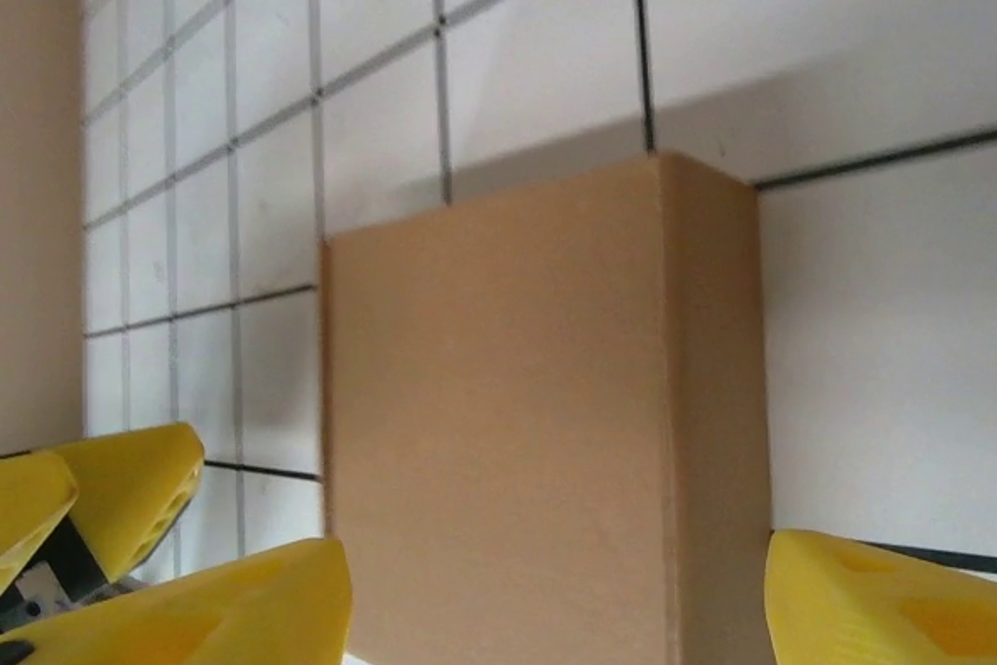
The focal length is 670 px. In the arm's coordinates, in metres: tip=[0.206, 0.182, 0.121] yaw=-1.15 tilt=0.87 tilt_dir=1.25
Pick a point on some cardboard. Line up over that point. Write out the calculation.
Cardboard: at (545, 368)
Going straight down, the gripper lands at: (834, 473)
Error right in the image: about -0.055 m
Error up in the image: about 0.029 m
Image right, in the arm's axes = (cos(yaw), sin(yaw)) = (cos(-1.15), sin(-1.15)) = (0.408, -0.913)
Image up, in the arm's axes = (-sin(yaw), cos(yaw)) = (0.913, 0.408)
Move = error right * image right + error up * image up = -0.055 * (0.408, -0.913) + 0.029 * (0.913, 0.408) = (0.004, 0.062) m
New position = tip + move = (0.206, 0.182) + (0.004, 0.062) = (0.210, 0.244) m
Length of the move = sqrt(0.004^2 + 0.062^2) = 0.062 m
Lined up already (within 0.02 m)? 0.062 >= 0.02, so no
